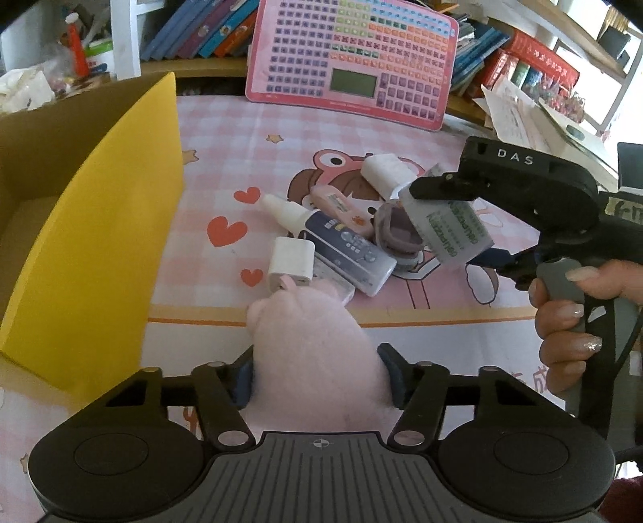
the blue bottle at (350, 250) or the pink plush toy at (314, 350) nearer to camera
The pink plush toy.
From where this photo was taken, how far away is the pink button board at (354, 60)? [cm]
36.2 cm.
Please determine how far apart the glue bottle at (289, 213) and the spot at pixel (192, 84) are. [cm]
40.4 cm.
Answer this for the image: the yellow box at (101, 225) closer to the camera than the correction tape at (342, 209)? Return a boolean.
True
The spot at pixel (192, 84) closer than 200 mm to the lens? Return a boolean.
False
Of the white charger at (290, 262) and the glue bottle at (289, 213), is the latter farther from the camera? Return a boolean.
True
